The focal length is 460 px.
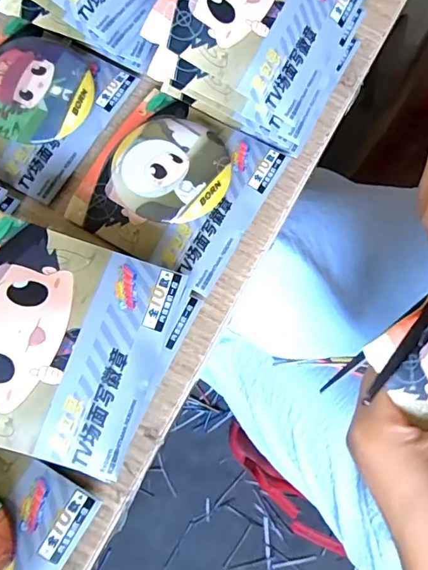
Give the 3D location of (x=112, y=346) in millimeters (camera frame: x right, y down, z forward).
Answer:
(-39, 24, 183)

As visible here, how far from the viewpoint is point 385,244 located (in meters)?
0.312

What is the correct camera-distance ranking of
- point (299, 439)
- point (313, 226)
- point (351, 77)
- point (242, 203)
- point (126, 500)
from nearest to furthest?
1. point (126, 500)
2. point (242, 203)
3. point (351, 77)
4. point (313, 226)
5. point (299, 439)

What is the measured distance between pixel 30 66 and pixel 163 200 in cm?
9.8

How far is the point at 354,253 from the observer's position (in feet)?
0.995

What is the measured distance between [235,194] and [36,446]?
13.5 cm

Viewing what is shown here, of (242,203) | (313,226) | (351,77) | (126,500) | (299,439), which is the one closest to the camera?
(126,500)

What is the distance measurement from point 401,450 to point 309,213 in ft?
0.525

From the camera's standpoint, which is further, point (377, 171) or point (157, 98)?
point (377, 171)

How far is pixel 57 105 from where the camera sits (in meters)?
0.223

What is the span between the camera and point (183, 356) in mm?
212

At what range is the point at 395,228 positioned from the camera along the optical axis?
320 millimetres

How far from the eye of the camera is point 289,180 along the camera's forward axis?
0.232 meters

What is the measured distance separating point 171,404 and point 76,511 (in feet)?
0.175

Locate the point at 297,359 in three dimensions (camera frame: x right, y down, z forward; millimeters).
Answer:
(64, 56, 348)

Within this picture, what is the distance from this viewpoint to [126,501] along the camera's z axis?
0.197 meters

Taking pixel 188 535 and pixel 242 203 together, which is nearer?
pixel 242 203

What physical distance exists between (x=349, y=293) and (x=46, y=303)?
19.5 centimetres

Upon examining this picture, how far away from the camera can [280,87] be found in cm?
20.8

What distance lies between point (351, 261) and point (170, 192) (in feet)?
0.479

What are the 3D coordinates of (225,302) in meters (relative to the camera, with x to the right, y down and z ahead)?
(0.006, 0.008, 0.216)

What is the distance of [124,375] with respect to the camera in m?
0.183

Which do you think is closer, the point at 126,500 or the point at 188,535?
the point at 126,500
